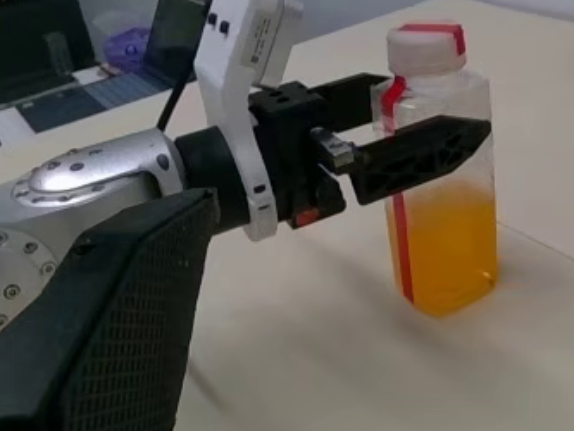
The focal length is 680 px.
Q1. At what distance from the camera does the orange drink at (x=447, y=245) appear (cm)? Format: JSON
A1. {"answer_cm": 36.0}

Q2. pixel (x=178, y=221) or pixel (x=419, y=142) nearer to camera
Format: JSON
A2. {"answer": "pixel (x=178, y=221)"}

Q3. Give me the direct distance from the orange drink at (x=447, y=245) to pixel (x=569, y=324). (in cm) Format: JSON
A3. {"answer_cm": 7.9}

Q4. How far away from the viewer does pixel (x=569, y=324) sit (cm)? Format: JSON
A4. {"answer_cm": 35.7}

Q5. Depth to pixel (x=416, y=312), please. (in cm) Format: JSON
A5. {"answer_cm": 38.7}

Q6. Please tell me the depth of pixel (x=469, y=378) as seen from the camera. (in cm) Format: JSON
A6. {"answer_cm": 34.1}

